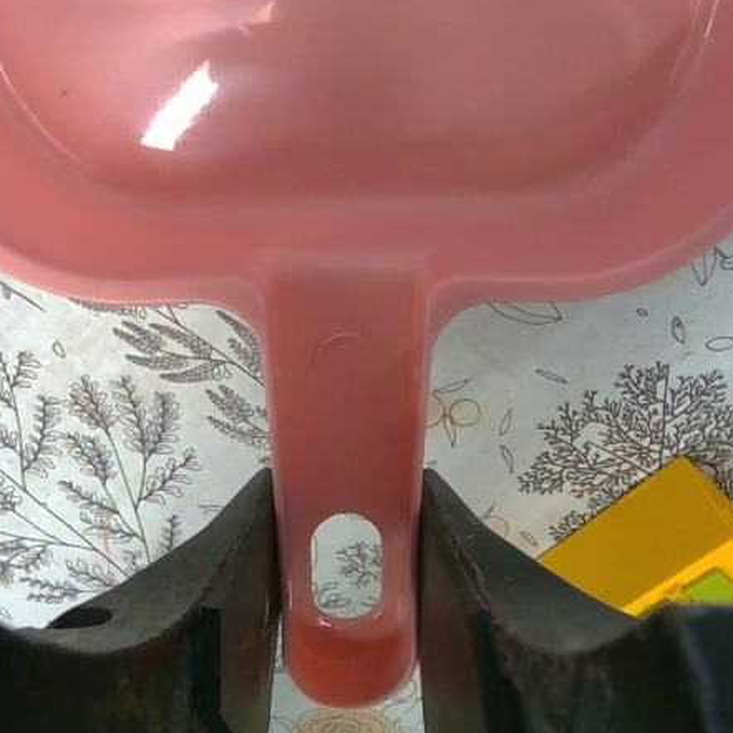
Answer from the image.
If you spun the picture half a turn, which of the dustpan handle or the pink dustpan would sit lower in the frame?

The pink dustpan.

Suppose a haze effect is added that grows stronger toward the top of the picture; which of the dustpan handle or the pink dustpan looks hazier?

The pink dustpan.

